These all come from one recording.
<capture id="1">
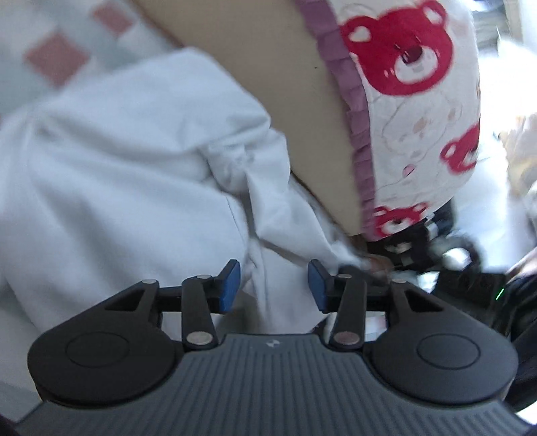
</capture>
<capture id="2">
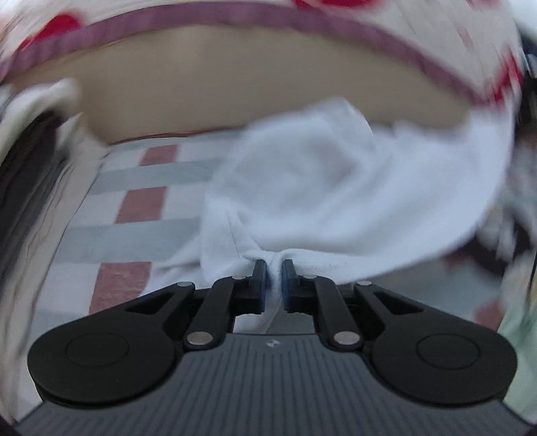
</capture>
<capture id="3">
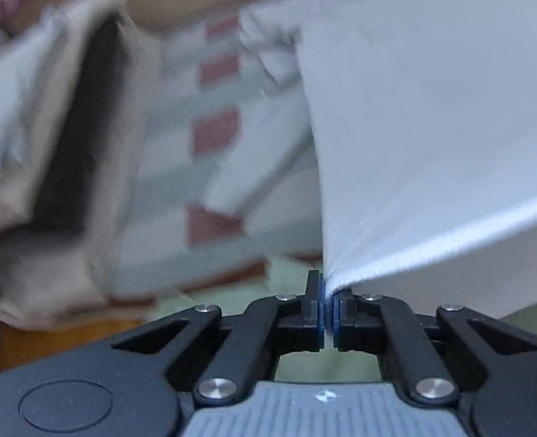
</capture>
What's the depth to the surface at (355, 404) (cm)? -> 6.0 centimetres
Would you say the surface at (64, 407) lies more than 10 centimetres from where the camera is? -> no
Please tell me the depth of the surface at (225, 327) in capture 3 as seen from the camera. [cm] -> 10.0 centimetres
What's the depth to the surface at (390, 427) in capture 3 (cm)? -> 5.2 centimetres
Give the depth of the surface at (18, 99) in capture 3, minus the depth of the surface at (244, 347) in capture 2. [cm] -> 26.0 centimetres
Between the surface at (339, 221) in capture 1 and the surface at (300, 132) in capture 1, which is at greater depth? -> the surface at (339, 221) in capture 1
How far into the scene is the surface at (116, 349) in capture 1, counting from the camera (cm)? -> 5.2 centimetres
